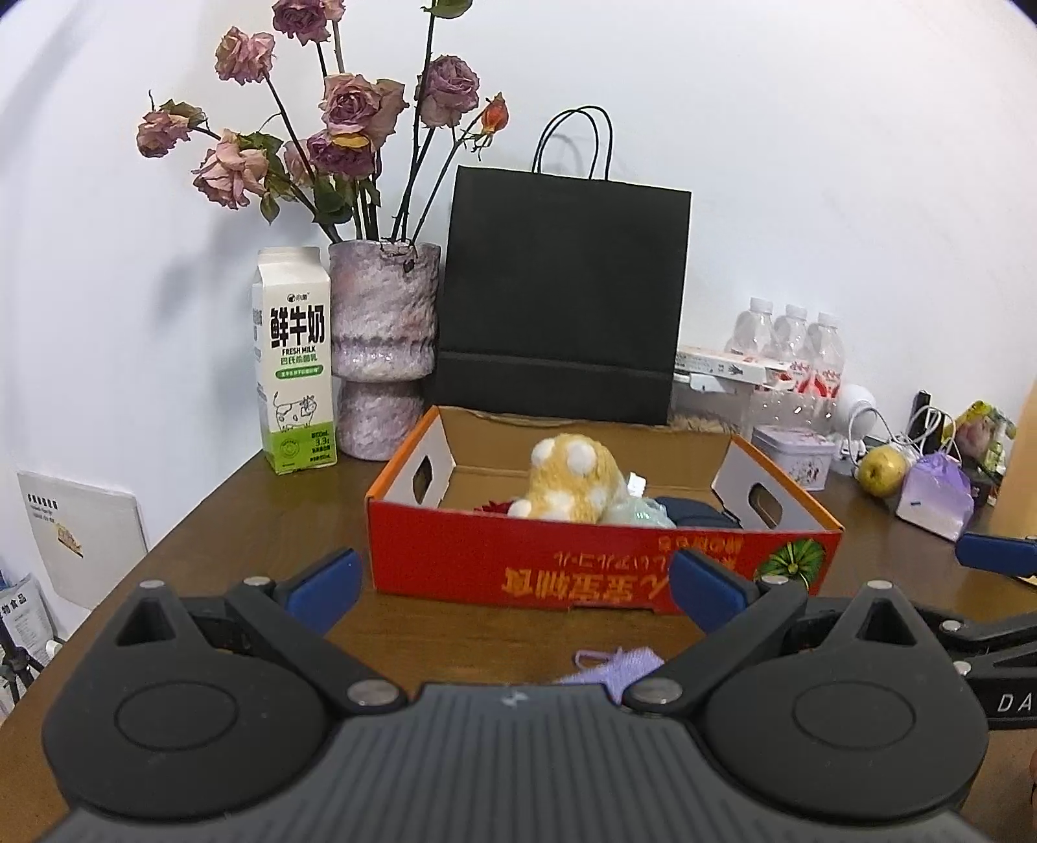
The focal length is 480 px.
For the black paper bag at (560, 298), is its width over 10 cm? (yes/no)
Yes.
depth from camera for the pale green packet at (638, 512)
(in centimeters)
The depth is 32.5 cm.
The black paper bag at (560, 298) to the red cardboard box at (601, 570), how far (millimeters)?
Estimated: 295 mm.
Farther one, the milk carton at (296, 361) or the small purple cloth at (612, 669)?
The milk carton is further.
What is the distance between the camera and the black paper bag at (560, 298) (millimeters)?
It's 483 mm away.
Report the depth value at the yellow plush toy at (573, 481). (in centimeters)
It's 32.0 cm away.
